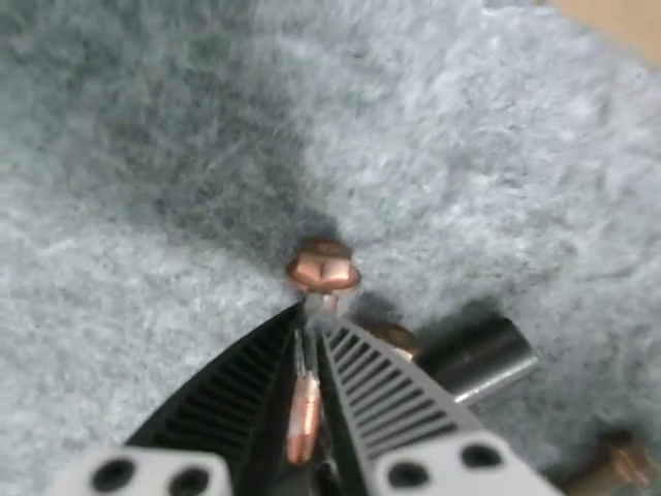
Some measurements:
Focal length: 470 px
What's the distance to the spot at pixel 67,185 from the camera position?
Close to 12.2 centimetres.
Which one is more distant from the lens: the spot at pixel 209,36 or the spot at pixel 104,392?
Farther: the spot at pixel 104,392
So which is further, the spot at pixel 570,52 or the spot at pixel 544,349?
The spot at pixel 544,349, it's more distant.
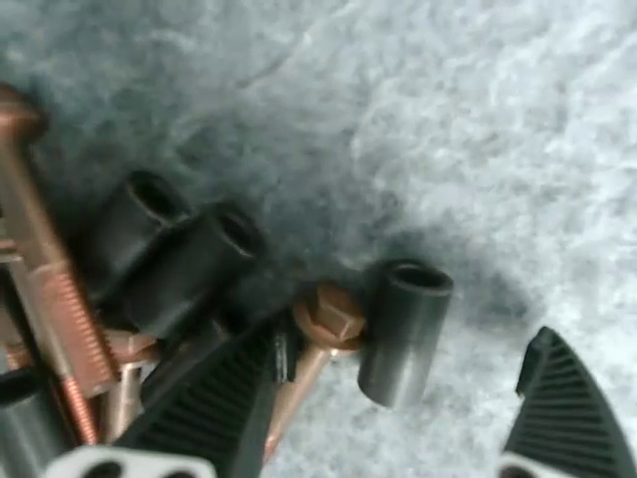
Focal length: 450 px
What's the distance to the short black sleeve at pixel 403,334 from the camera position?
Close to 10.5 centimetres.
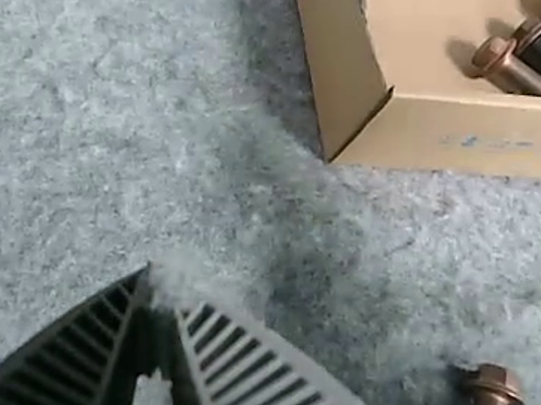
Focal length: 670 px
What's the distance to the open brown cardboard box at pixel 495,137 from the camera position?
Close to 25.1 centimetres.
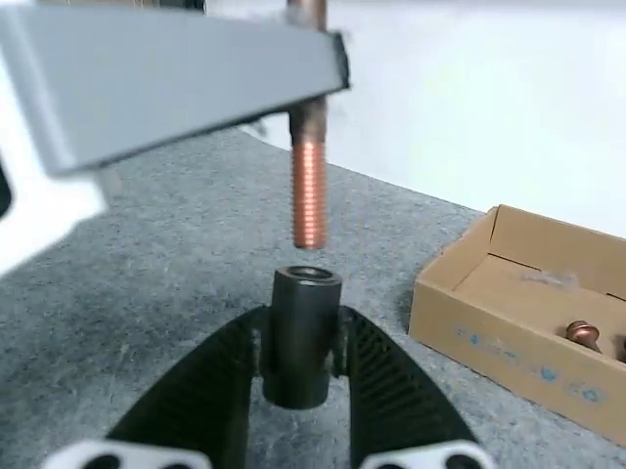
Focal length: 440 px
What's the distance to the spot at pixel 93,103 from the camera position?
Close to 5.6 centimetres.
